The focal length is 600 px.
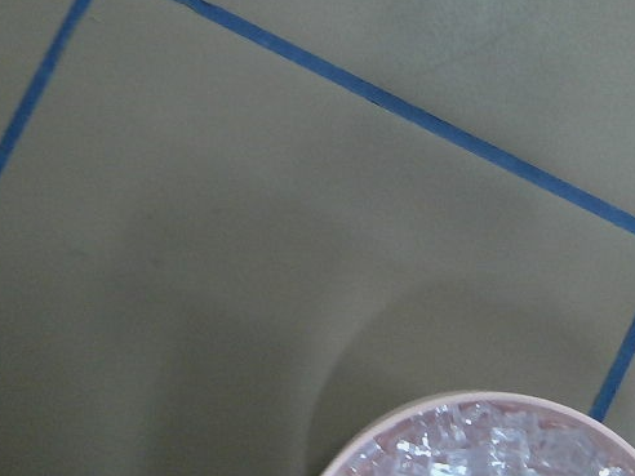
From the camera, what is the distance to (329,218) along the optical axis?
0.377 metres

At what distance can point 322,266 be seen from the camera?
14.83 inches

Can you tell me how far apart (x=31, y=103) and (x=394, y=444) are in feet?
0.992

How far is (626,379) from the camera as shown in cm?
36.8

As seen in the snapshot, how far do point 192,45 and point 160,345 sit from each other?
0.189 meters

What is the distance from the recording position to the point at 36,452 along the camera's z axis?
38.2cm

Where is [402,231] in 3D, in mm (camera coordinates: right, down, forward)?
(54, -4, 375)

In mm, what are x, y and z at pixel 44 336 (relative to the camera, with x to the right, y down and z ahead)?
(-170, 61, 383)

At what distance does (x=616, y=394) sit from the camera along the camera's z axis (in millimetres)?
368

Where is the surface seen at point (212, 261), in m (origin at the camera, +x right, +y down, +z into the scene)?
(-0.066, 0.015, 0.379)

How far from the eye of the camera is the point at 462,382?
372 mm

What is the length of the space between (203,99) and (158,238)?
91 mm

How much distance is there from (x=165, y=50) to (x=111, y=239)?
0.123m

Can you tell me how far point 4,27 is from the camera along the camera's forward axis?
0.386m

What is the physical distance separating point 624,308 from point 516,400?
143mm

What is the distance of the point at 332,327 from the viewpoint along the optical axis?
37.6 cm

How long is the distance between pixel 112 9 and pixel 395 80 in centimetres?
18.3

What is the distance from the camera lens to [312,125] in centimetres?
37.8
